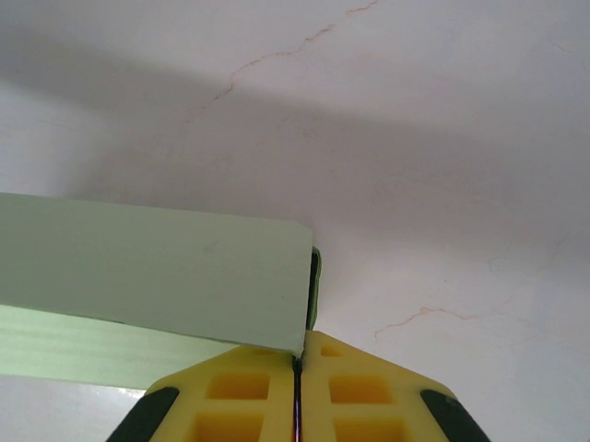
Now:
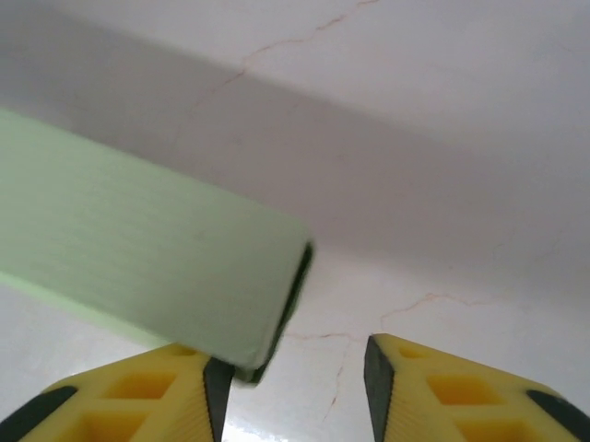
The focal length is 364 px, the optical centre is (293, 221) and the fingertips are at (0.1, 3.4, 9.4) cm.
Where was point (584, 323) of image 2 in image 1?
out of view
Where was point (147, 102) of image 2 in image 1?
[138, 122]
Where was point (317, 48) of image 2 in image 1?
[306, 59]
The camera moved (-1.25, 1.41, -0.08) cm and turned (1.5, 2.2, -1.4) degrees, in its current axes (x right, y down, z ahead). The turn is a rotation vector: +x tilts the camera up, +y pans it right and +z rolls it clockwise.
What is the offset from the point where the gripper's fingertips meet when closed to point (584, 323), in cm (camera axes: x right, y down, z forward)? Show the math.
In image 1: out of view, so can't triangulate
Depth ~ 19.3 cm
Right of the camera ~ 15.7 cm
Down from the camera ~ 5.5 cm
Offset = (right, down, depth) - fingertips = (15.7, 5.5, 19.3) - (0.1, 3.4, 9.4) = (15.6, 2.1, 9.9) cm
Between the fingers? no
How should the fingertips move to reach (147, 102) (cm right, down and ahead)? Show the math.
In image 1: (138, 122)
Lens distortion: small
Without the rotation = (138, 122) rotated by (-1.5, -2.2, 1.4) degrees = (125, 127)
Parallax in y = 127 - 102 = 25 px
Pixels from centre = 127 - 221 = -94 px
Depth = (focal length * move down - pixels from centre * move ahead) / parallax = (364 * 1.41 - (-94) * (-0.08)) / 25 = (513.24 - 7.52) / 25 = 505.72 / 25 = 20.2 cm
Right of the camera = (x - centre x) * depth / focal length = (147 - 293) * 20.2 / 364 = -8.1 cm
Down from the camera = (y - centre y) * depth / focal length = (102 - 221) * 20.2 / 364 = -6.6 cm
Offset = (right, down, depth) - fingertips = (-8.1, -6.6, 20.2) - (0.1, 3.4, 9.4) = (-8.2, -10.0, 10.8) cm
Between the fingers? no
